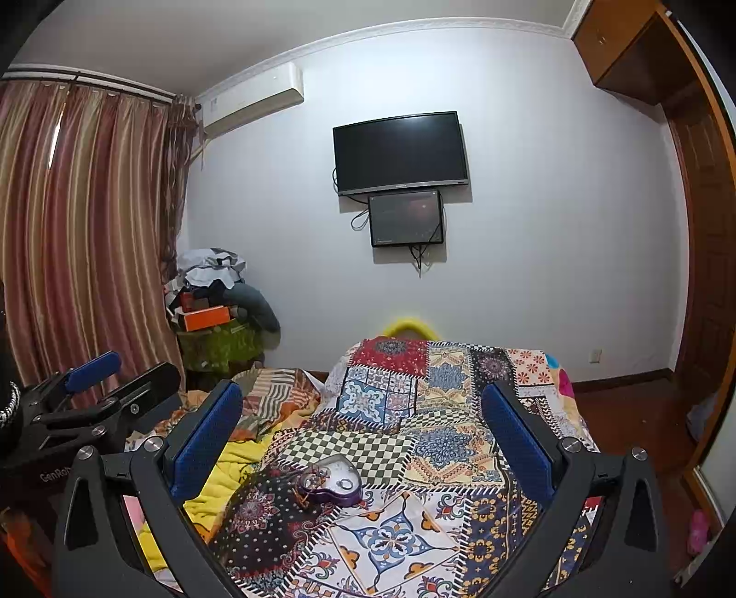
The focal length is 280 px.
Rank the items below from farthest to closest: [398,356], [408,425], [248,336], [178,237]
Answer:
1. [178,237]
2. [248,336]
3. [398,356]
4. [408,425]

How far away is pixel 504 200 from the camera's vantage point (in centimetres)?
133.1

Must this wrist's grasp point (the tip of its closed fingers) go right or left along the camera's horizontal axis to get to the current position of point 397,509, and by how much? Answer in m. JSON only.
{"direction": "right", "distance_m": 0.058}

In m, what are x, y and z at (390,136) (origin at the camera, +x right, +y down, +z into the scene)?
(0.174, -0.928, 1.378)

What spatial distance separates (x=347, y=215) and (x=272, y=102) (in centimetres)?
99.3

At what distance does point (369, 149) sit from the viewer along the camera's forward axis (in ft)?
4.681

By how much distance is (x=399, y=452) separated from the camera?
0.453m

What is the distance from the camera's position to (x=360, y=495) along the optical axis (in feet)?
1.245

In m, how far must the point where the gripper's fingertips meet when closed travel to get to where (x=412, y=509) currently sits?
0.347

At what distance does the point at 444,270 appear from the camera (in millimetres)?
1519

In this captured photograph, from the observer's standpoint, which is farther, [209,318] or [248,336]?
[248,336]

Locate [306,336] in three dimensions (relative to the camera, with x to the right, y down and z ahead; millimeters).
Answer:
(-349, 210, 1857)

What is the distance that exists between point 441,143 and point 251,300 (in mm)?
1434

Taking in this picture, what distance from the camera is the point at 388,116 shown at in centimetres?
140.6

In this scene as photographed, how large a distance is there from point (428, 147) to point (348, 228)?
2.163 ft

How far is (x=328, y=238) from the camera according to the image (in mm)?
1672

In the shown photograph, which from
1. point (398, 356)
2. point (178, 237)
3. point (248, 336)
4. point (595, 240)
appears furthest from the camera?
point (178, 237)

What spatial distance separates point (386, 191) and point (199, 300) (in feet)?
4.121

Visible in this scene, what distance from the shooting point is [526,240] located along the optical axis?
4.396 feet

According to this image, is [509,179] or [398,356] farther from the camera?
[509,179]

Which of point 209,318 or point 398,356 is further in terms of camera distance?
point 209,318

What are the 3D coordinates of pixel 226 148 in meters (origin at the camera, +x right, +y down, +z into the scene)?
(-1.008, -1.187, 1.762)

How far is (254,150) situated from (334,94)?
67.9 centimetres

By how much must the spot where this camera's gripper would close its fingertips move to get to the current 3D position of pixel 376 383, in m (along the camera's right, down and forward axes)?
(0.051, 0.193, 0.671)

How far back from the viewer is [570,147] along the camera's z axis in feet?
3.679

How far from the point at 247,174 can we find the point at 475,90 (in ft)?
5.258

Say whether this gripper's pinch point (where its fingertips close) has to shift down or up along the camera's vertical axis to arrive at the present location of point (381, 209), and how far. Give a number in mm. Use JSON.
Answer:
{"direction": "up", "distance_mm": 546}
